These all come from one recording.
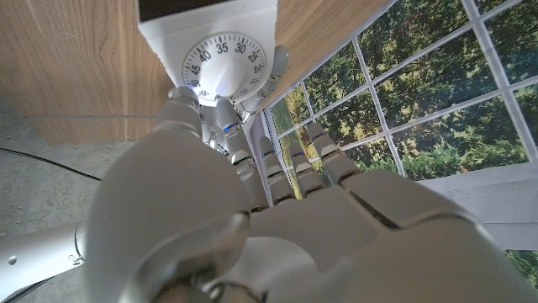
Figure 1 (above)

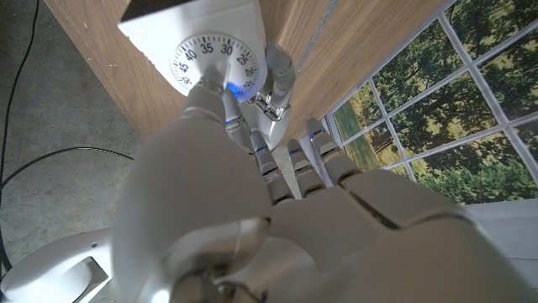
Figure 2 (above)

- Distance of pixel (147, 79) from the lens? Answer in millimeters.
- 452 mm
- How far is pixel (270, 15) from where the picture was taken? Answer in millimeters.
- 367 mm
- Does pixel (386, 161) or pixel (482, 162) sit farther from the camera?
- Pixel (386, 161)
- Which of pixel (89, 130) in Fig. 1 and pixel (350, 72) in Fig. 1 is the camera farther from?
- Pixel (89, 130) in Fig. 1
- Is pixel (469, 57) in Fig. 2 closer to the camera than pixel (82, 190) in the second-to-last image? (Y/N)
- Y
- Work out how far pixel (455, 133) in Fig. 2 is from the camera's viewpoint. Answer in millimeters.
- 437 mm
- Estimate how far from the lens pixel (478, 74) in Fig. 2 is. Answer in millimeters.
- 392 mm
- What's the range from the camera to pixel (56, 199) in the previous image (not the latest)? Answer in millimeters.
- 645 mm
